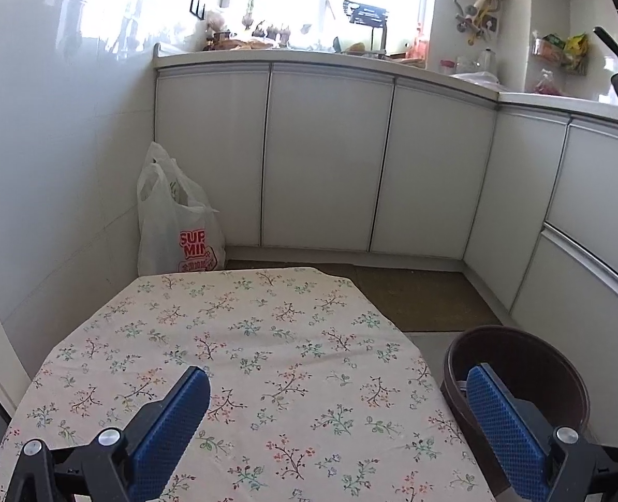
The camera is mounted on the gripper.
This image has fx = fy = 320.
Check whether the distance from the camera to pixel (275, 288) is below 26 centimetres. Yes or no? No.
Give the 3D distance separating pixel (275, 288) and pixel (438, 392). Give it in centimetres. Roughly 35.7 centimetres.
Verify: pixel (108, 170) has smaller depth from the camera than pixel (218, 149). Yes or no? Yes.
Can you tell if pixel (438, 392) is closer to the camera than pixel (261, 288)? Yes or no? Yes.
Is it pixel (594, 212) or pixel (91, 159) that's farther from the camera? Pixel (91, 159).
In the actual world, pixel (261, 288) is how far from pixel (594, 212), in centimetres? Roughly 79.9 centimetres.
